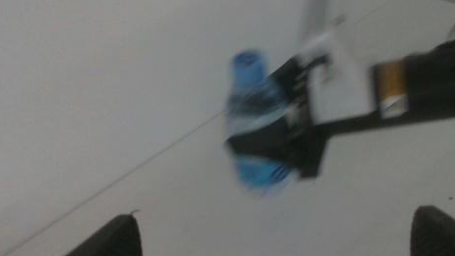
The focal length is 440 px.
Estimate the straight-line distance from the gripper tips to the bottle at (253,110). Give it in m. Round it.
about 0.27 metres
